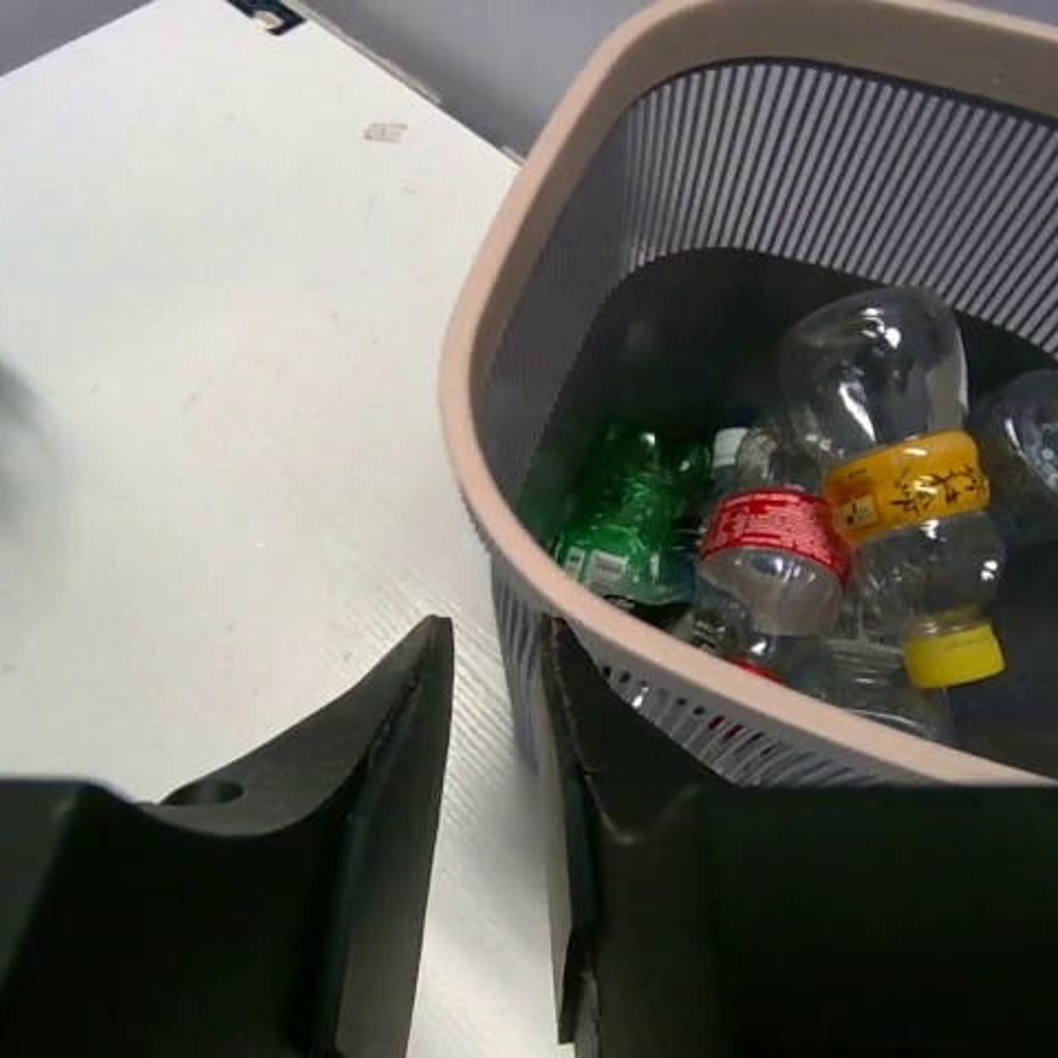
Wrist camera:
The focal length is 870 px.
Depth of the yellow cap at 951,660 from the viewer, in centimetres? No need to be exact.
It's 30 cm away.
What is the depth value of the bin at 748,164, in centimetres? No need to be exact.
Depth: 33 cm.
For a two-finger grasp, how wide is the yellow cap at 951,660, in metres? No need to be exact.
roughly 0.02 m
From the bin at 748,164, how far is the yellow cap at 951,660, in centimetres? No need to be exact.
roughly 20 cm
